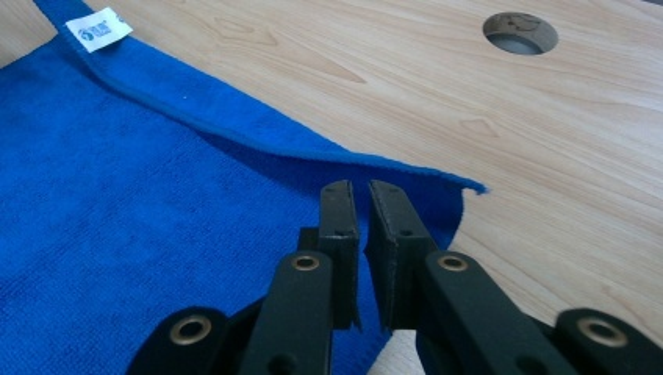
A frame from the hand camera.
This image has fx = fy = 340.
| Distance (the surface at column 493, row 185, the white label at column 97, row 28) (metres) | 0.27 |
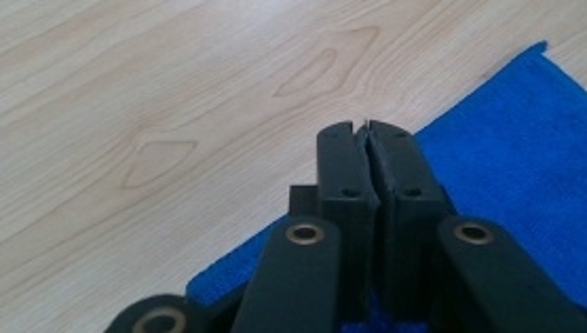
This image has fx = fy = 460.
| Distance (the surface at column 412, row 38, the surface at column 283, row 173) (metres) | 0.09 |
